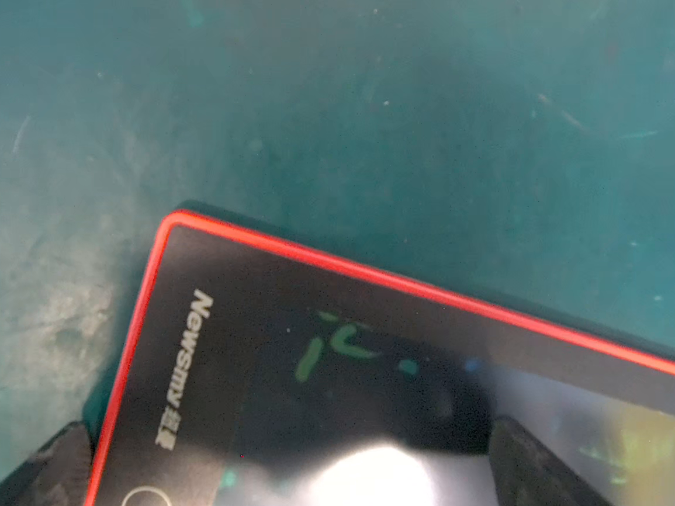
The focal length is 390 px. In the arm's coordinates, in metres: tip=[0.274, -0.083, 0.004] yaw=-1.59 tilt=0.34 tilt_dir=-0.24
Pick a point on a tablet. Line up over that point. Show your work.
Tablet: pixel (325, 390)
Where the gripper would land: (293, 420)
Offset right in the image ≈ 0.007 m
Offset up in the image ≈ 0.009 m
Image right, in the arm's axes = (cos(yaw), sin(yaw)) = (cos(-1.59), sin(-1.59)) = (-0.019, -1.000)
Image up, in the arm's axes = (-sin(yaw), cos(yaw)) = (1.000, -0.019)
Move = offset right · image right + offset up · image up = 0.007 · (-0.019, -1.000) + 0.009 · (1.000, -0.019) = (0.009, -0.007) m
Goal = tip + move = (0.274, -0.083) + (0.009, -0.007) = (0.283, -0.090) m
Distance to move = √(0.009² + (-0.007)²) = 0.011 m
Already lined up (within 0.02 m)? 0.011 < 0.02, so yes
